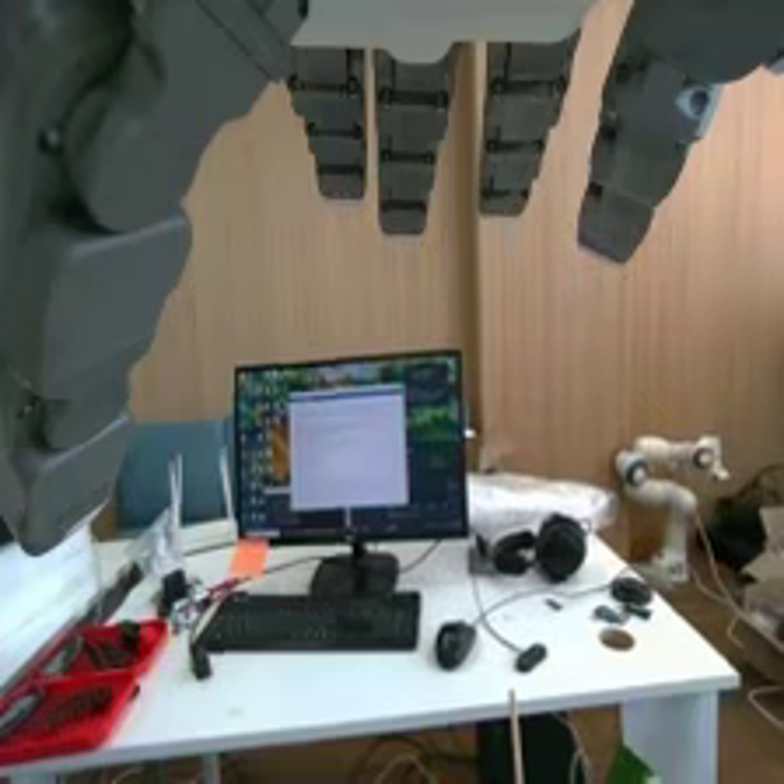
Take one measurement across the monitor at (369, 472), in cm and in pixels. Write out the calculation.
True size ~ 53.5 cm
Edge pixels: (235, 481), (462, 467)
Apparent size = sqrt((462 - 235)**2 + (481 - 467)**2) = 227 px
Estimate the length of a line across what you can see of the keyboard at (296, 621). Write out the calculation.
True size ~ 43.1 cm
Edge pixels: (211, 621), (418, 621)
Apparent size = 418 - 211 = 207 px
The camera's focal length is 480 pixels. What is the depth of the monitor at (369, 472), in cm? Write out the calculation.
Depth = focal length * true size / apparent size = 480 * 53.5 / 227 = 113.1 cm
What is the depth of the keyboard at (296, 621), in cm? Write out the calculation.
Depth = focal length * true size / apparent size = 480 * 43.1 / 207 = 99.9 cm
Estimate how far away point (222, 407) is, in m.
2.753
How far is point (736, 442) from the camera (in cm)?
282.8
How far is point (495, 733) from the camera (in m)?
1.092
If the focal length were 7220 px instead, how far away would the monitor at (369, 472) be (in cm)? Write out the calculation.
Depth = focal length * true size / apparent size = 7220 * 53.5 / 227 = 1701.6 cm
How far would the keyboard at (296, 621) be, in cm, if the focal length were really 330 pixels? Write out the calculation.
Depth = focal length * true size / apparent size = 330 * 43.1 / 207 = 68.7 cm
